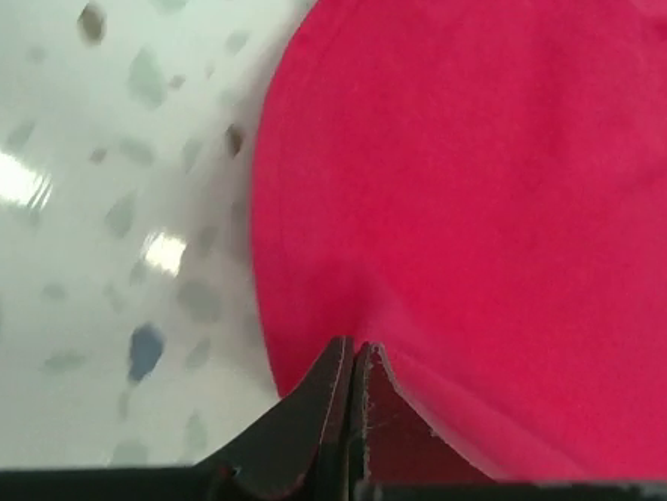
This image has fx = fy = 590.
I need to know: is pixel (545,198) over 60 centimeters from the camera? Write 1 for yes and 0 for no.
0
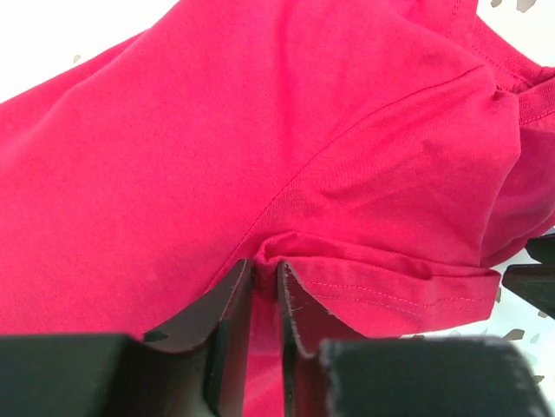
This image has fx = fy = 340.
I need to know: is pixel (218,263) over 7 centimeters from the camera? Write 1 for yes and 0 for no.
1
